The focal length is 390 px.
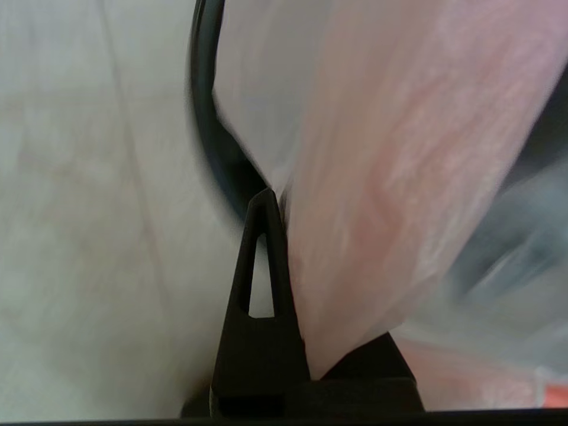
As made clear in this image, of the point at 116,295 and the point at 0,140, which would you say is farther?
the point at 116,295

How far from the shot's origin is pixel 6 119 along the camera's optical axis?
0.392 metres

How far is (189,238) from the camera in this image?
49.7 centimetres

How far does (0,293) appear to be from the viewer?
488mm

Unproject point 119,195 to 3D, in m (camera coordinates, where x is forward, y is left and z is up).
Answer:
(0.453, 0.202, 0.021)

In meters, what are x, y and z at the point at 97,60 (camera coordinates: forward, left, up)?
(0.383, 0.194, 0.158)

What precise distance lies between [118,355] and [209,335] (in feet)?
0.471

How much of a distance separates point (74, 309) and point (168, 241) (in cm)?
17.7

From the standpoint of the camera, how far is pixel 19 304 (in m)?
0.500

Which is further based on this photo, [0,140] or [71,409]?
[71,409]

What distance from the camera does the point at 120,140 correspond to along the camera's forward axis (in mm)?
423

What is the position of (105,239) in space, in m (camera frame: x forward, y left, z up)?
(0.478, 0.232, -0.034)

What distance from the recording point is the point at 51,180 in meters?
0.430

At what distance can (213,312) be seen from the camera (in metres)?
0.556

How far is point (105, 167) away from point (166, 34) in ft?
0.542

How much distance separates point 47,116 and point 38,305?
10.73 inches

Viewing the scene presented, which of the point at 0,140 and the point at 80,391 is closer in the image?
the point at 0,140

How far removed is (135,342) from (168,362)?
0.063 meters

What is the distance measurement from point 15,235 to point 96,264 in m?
0.105

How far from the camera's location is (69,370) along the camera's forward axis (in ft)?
1.842

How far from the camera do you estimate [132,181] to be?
448mm
